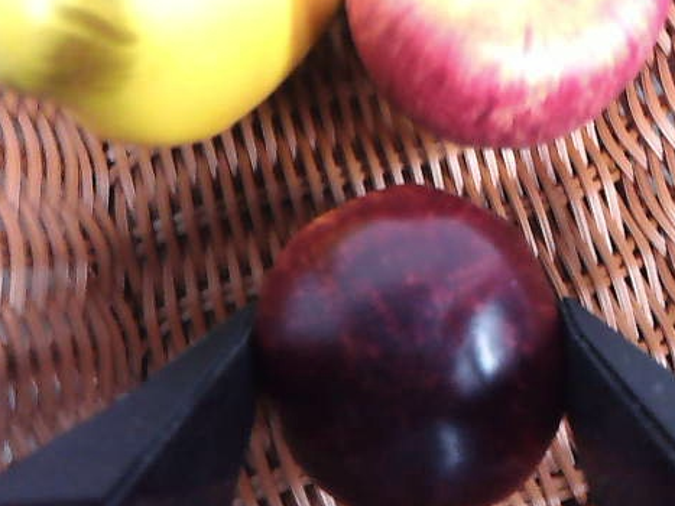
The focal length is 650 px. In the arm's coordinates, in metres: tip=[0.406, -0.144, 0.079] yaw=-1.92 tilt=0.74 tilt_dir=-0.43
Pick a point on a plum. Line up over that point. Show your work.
Plum: pixel (411, 347)
Going straight down, the gripper lands at: (418, 320)
Error right in the image ≈ -0.003 m
Error up in the image ≈ -0.007 m
Image right, in the arm's axes = (cos(yaw), sin(yaw)) = (cos(-1.92), sin(-1.92)) = (-0.342, -0.940)
Image up, in the arm's axes = (-sin(yaw), cos(yaw)) = (0.940, -0.342)
Move = error right × image right + error up × image up = -0.003 × (-0.342, -0.940) + (-0.007) × (0.940, -0.342) = (-0.006, 0.005) m
Target = tip + move = (0.406, -0.144) + (-0.006, 0.005) = (0.400, -0.139) m
Length of the move = √((-0.006)² + 0.005²) = 0.008 m
Lined up before moving (within 0.02 m)? 0.008 < 0.02, so yes
